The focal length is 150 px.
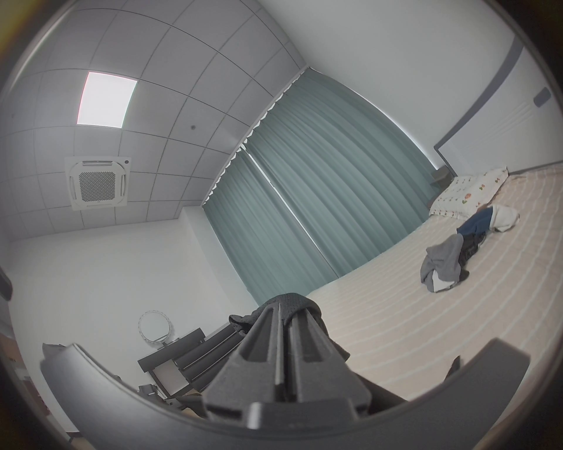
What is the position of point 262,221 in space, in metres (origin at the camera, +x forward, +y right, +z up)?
(2.354, -0.292, 0.058)

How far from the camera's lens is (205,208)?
3.102 meters

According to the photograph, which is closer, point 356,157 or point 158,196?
point 356,157

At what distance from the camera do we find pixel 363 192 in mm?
1588

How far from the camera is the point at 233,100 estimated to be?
1.647 m

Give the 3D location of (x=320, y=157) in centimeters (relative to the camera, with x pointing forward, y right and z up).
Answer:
(178.5, 49.4, 85.4)

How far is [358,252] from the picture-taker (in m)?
1.688

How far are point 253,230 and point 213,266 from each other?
99.7 cm

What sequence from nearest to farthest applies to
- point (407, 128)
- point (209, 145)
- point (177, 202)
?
point (407, 128)
point (209, 145)
point (177, 202)

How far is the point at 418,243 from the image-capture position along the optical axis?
0.852m

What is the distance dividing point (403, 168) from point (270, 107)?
2.081 meters

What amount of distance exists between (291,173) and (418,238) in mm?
1631

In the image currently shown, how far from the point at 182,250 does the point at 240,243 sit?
122.2 centimetres

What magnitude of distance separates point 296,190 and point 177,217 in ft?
8.673

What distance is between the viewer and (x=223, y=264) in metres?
2.672

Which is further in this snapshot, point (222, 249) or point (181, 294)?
point (222, 249)

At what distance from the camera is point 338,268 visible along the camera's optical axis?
6.000 ft

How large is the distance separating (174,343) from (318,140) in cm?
324.2

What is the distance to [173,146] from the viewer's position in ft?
5.481

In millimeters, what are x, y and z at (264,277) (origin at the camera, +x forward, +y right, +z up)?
(2453, -283, -870)

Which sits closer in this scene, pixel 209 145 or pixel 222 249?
pixel 209 145

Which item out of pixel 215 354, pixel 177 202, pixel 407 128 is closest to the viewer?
pixel 407 128

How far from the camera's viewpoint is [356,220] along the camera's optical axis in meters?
1.668
